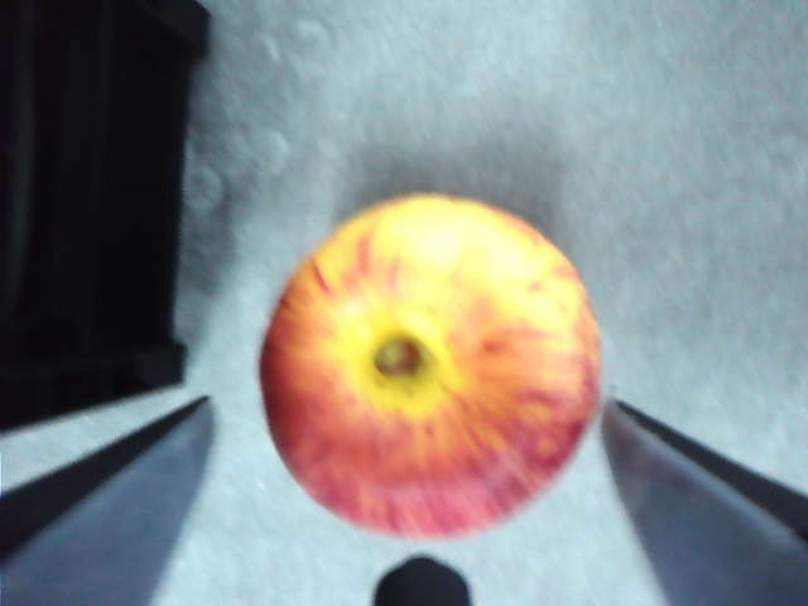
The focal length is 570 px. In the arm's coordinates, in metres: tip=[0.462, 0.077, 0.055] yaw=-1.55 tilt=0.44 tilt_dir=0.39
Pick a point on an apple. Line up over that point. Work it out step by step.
Apple: pixel (429, 362)
Where the gripper would land: (413, 411)
Offset right in the picture ~ 0.007 m
Offset up in the picture ~ 0.014 m
Picture right, in the arm's axes = (cos(yaw), sin(yaw)) = (cos(-1.55), sin(-1.55)) = (0.021, -1.000)
Picture up, in the arm's axes = (-sin(yaw), cos(yaw)) = (1.000, 0.021)
Move = offset right * picture right + offset up * picture up = 0.007 * (0.021, -1.000) + 0.014 * (1.000, 0.021) = (0.014, -0.007) m
Target = tip + move = (0.462, 0.077) + (0.014, -0.007) = (0.476, 0.070) m
Length of the move = sqrt(0.014**2 + (-0.007)**2) = 0.016 m
Lined up before the move (within 0.02 m)? 0.016 < 0.02, so yes
